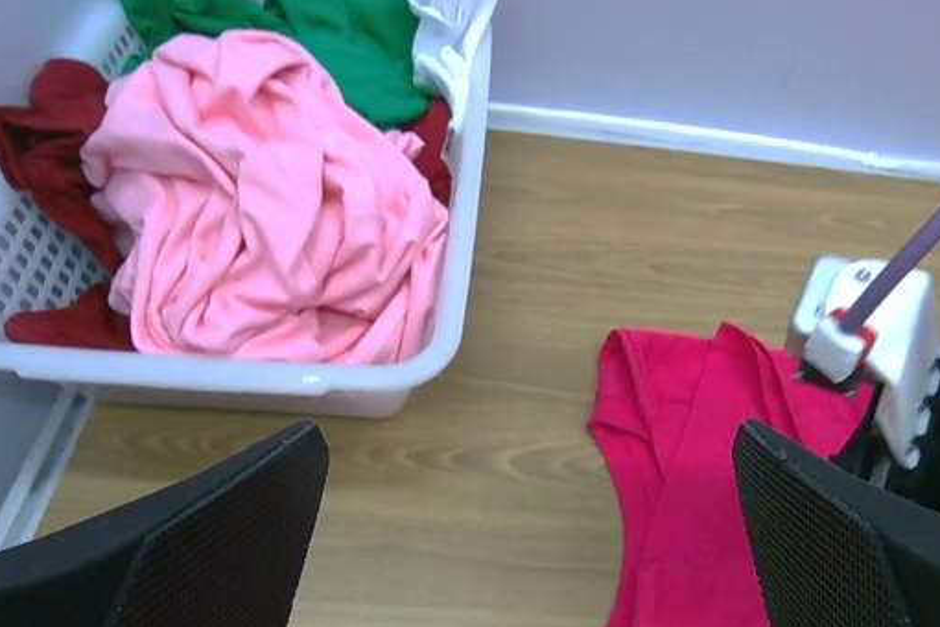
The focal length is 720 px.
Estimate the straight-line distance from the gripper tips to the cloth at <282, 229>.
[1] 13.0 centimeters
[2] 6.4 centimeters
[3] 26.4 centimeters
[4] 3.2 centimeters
[3] 26.4 centimeters
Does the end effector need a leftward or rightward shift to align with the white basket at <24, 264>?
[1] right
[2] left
[2] left
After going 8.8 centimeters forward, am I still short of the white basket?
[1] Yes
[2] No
[1] Yes
